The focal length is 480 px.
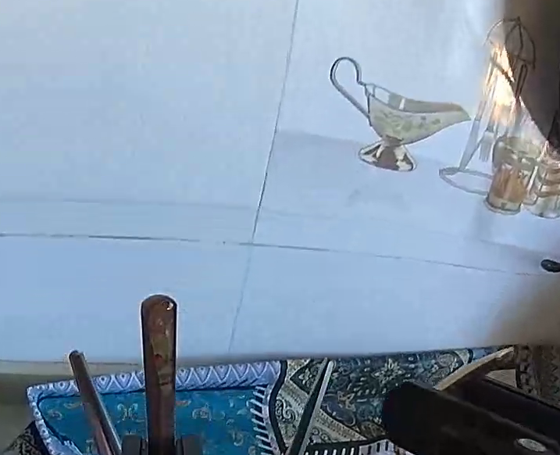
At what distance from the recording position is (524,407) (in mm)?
133

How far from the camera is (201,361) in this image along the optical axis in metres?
0.42

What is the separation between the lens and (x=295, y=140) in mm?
350

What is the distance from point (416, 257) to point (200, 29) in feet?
0.88

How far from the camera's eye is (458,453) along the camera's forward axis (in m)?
0.10

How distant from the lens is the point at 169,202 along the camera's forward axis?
0.34m

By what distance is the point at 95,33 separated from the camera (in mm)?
275

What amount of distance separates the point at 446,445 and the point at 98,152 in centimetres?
28.4

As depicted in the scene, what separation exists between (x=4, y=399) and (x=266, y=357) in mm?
246

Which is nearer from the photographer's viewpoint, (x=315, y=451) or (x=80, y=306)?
(x=80, y=306)

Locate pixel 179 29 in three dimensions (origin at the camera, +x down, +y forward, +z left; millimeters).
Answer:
(-131, 291, 58)

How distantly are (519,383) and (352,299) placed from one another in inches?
11.52

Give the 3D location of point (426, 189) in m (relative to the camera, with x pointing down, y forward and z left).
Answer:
(-0.036, 0.403, -0.127)

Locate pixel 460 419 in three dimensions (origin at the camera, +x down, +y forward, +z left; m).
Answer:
(0.044, 0.108, -0.047)

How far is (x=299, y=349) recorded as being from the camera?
1.459 feet

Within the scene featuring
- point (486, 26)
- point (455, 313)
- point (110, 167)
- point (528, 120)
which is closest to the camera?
point (110, 167)

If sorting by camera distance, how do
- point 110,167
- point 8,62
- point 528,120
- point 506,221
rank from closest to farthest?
point 8,62 → point 110,167 → point 528,120 → point 506,221

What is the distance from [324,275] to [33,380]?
0.884ft

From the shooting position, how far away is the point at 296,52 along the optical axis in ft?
1.05

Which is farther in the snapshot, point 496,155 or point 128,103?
point 496,155

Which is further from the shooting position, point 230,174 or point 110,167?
point 230,174

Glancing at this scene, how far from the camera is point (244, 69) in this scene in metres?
0.32

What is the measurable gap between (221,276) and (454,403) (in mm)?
288
